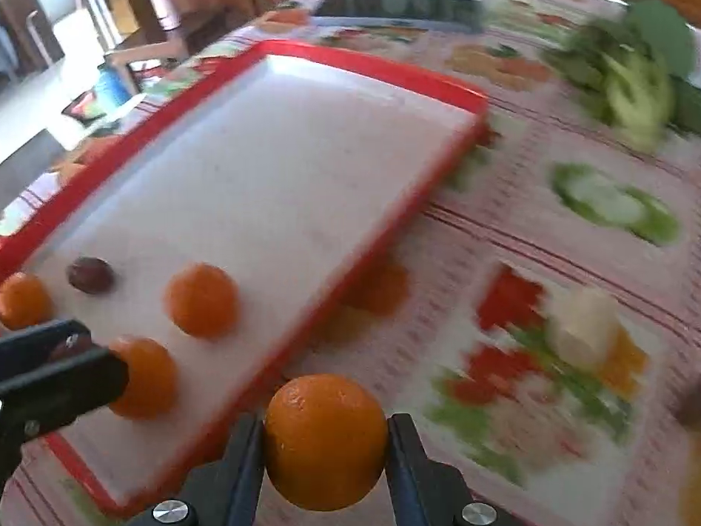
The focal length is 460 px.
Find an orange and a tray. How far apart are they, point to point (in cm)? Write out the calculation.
Orange: at (323, 425), depth ≈ 10.2 cm
Tray: at (286, 168), depth ≈ 26.7 cm
Offset in the image plane ≈ 11.4 cm
Depth offset = 26.7 − 10.2 = 16.5 cm
Straight-line distance = √(offset in the image plane² + depth offset²) = √(11.4² + 16.5²) = 20.1 cm
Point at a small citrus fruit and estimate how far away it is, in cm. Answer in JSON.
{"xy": [151, 392], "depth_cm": 17.7}
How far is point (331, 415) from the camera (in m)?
0.103
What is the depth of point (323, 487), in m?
0.102
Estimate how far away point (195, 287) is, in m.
0.194
